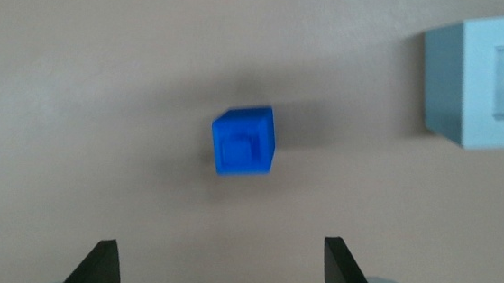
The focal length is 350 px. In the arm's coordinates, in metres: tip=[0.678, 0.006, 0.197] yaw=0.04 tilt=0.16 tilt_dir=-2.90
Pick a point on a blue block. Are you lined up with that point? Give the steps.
Blue block: pixel (243, 141)
Going straight down, the gripper lands at: (260, 158)
Gap right in the picture ≈ -0.013 m
Gap up in the picture ≈ 0.014 m
Picture right, in the arm's axes = (cos(yaw), sin(yaw)) = (cos(0.04), sin(0.04)) = (0.999, 0.040)
Picture up, in the arm's axes = (-sin(yaw), cos(yaw)) = (-0.040, 0.999)
Move = gap right × picture right + gap up × picture up = -0.013 × (0.999, 0.040) + 0.014 × (-0.040, 0.999) = (-0.014, 0.013) m
New position = tip + move = (0.678, 0.006) + (-0.014, 0.013) = (0.664, 0.019) m
Distance to move = √((-0.014)² + 0.013²) = 0.019 m
Lined up (within 0.02 m)? 0.019 < 0.02, so yes
